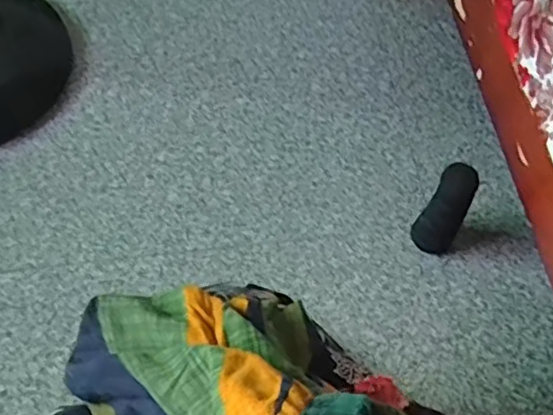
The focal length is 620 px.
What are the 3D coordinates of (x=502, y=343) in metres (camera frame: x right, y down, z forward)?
(0.329, 0.199, 0.889)

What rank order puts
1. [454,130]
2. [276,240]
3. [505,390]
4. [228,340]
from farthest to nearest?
1. [454,130]
2. [276,240]
3. [505,390]
4. [228,340]

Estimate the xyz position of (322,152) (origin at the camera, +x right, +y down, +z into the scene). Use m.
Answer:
(0.077, -0.093, 1.037)

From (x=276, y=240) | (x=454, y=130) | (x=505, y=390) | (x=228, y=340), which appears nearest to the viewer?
(x=228, y=340)

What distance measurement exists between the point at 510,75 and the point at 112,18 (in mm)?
731

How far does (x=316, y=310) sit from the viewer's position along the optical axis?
0.899 metres

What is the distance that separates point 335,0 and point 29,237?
28.21 inches

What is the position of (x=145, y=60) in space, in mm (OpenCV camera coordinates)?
(-233, -263, 1118)

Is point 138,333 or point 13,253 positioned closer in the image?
point 138,333

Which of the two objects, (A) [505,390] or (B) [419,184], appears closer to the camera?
(A) [505,390]

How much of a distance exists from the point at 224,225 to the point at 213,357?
2.013 ft

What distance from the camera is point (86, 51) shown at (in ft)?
3.670

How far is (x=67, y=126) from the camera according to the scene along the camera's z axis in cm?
103.8

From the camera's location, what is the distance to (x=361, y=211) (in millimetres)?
984

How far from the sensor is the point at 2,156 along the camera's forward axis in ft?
3.303

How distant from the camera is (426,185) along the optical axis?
1.017m

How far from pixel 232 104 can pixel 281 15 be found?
237mm

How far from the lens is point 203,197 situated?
3.219 feet

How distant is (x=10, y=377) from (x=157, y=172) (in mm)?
363

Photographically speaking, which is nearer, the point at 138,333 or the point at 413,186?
the point at 138,333

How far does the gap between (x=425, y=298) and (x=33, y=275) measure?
1.881 feet

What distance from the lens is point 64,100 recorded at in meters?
1.066

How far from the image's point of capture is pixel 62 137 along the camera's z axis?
1.028 meters
